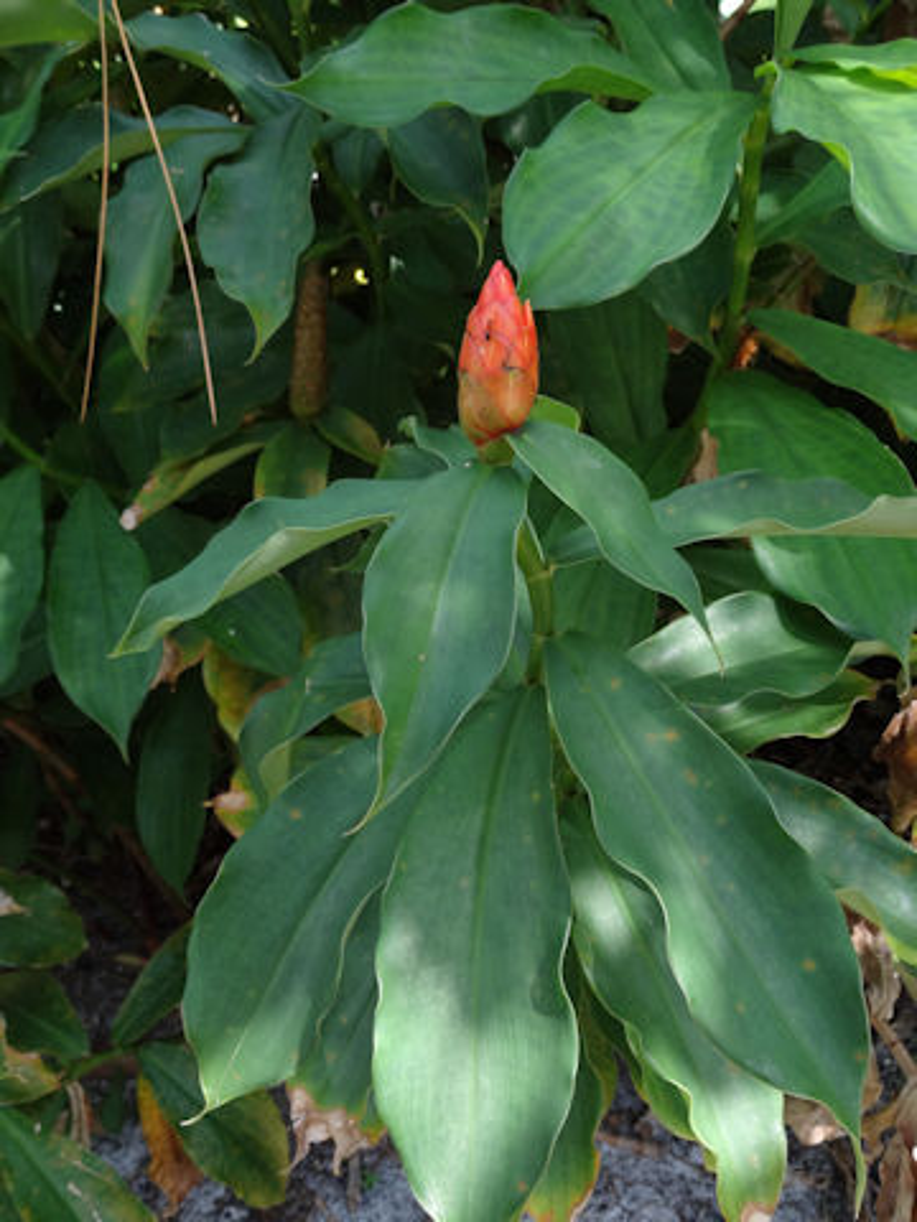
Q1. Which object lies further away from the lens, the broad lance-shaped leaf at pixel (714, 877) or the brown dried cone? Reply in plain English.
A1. Between the broad lance-shaped leaf at pixel (714, 877) and the brown dried cone, the greater distance from the camera belongs to the brown dried cone.

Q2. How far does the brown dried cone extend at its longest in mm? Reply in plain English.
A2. Taking its longest dimension, the brown dried cone measures about 100 mm.

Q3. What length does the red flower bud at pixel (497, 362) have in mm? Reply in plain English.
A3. The longest visible dimension of the red flower bud at pixel (497, 362) is 78 mm.

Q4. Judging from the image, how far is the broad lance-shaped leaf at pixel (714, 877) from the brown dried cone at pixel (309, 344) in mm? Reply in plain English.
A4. The estimated distance from the brown dried cone at pixel (309, 344) to the broad lance-shaped leaf at pixel (714, 877) is 481 mm.

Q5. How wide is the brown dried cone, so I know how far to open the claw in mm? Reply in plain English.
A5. A grasp on the brown dried cone requires a jaw opening of about 21 mm.

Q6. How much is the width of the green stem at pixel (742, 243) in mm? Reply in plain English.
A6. The width of the green stem at pixel (742, 243) is 10 mm.

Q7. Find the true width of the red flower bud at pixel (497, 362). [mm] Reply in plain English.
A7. From the image, the width of the red flower bud at pixel (497, 362) is estimated at 34 mm.

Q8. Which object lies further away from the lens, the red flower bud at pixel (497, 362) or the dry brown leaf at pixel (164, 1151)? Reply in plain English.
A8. Of the two, the red flower bud at pixel (497, 362) and the dry brown leaf at pixel (164, 1151), the farther is the dry brown leaf.

